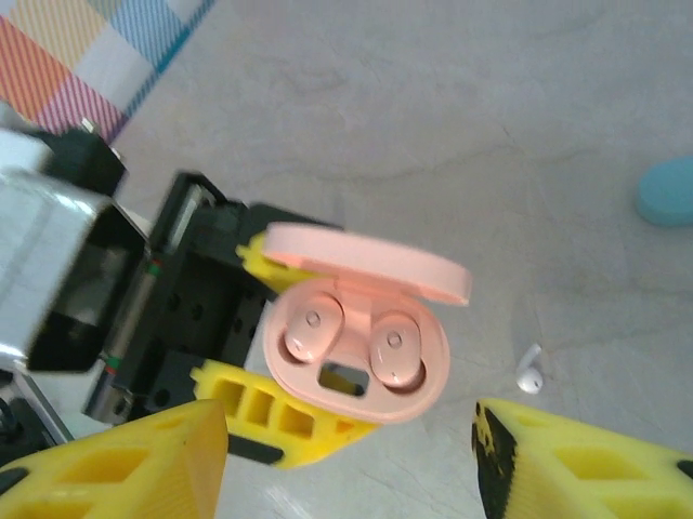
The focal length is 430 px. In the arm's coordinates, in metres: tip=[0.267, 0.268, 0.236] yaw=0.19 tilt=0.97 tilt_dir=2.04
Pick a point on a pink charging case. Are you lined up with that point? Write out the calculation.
Pink charging case: at (354, 318)
Where the gripper would land, going straight down: (394, 432)
Error right in the picture ~ -0.009 m
Error up in the picture ~ 0.032 m
Picture right, in the arm's axes = (cos(yaw), sin(yaw)) = (cos(0.19), sin(0.19)) = (0.982, 0.189)
Picture up, in the arm's axes = (-sin(yaw), cos(yaw)) = (-0.189, 0.982)
Move = error right * picture right + error up * picture up = -0.009 * (0.982, 0.189) + 0.032 * (-0.189, 0.982) = (-0.015, 0.030) m
Target = tip + move = (0.267, 0.268) + (-0.015, 0.030) = (0.252, 0.298) m
Length of the move = sqrt((-0.015)**2 + 0.030**2) = 0.034 m
Lined up (within 0.02 m)? 0.034 >= 0.02, so no
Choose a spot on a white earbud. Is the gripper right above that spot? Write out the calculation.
White earbud: at (531, 381)
Where the gripper would land, going straight down: (394, 432)
Error right in the picture ~ 0.041 m
Error up in the picture ~ 0.040 m
Picture right, in the arm's axes = (cos(yaw), sin(yaw)) = (cos(0.19), sin(0.19)) = (0.982, 0.189)
Picture up, in the arm's axes = (-sin(yaw), cos(yaw)) = (-0.189, 0.982)
Move = error right * picture right + error up * picture up = 0.041 * (0.982, 0.189) + 0.040 * (-0.189, 0.982) = (0.033, 0.047) m
Target = tip + move = (0.267, 0.268) + (0.033, 0.047) = (0.300, 0.315) m
Length of the move = sqrt(0.033**2 + 0.047**2) = 0.057 m
Lined up (within 0.02 m)? 0.057 >= 0.02, so no
